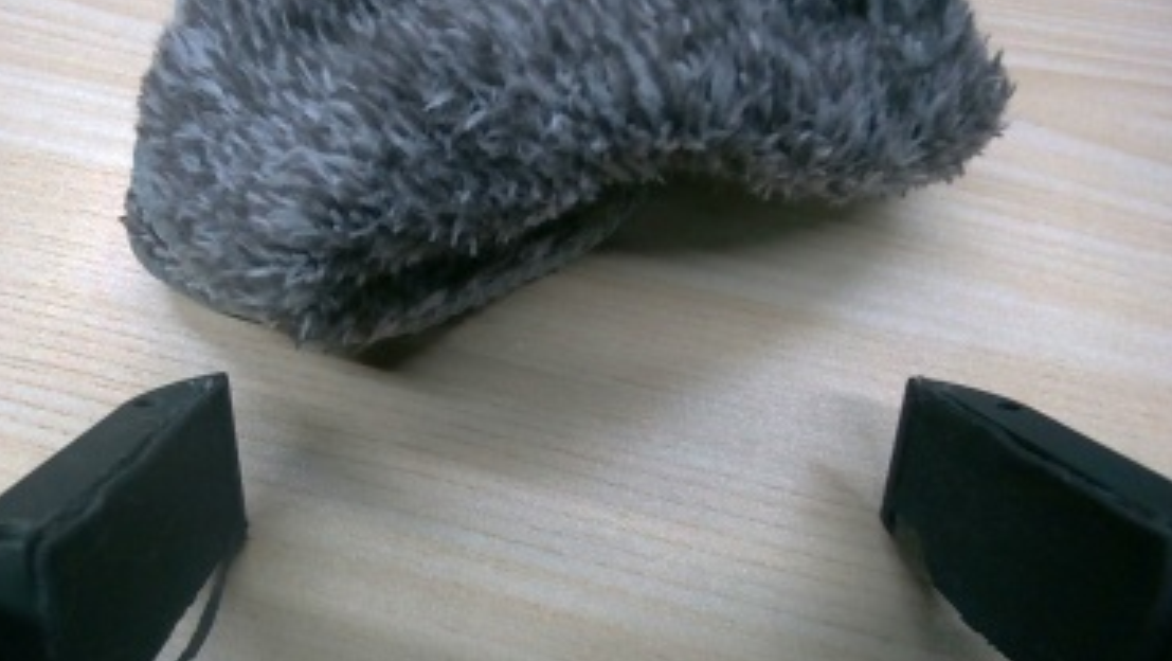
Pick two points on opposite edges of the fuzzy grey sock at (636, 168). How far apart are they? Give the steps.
Physical size ~ 11.8 cm
Opposite edges: (131, 168), (963, 168)
Size in the image = 963 - 131 = 832 px
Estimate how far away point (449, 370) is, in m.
0.110
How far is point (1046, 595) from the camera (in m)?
0.065
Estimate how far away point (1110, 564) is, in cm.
5.8
